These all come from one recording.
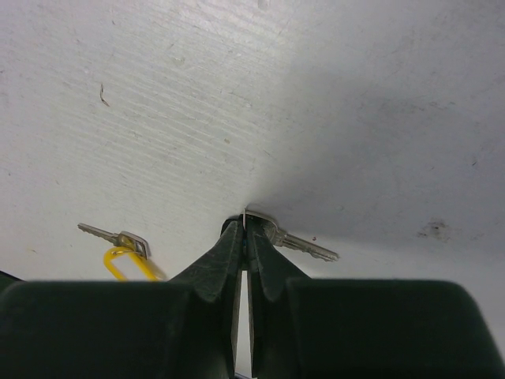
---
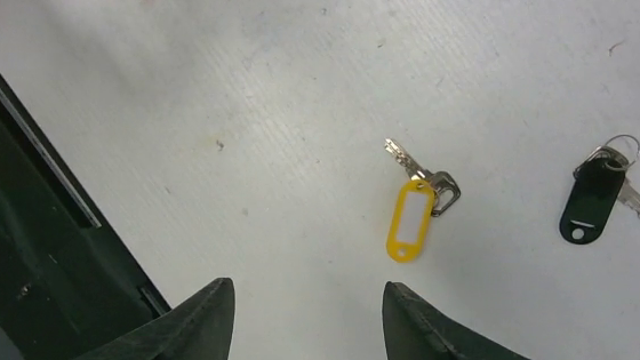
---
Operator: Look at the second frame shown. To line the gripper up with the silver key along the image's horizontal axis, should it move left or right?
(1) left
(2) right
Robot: 2
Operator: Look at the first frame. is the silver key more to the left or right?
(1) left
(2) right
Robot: 1
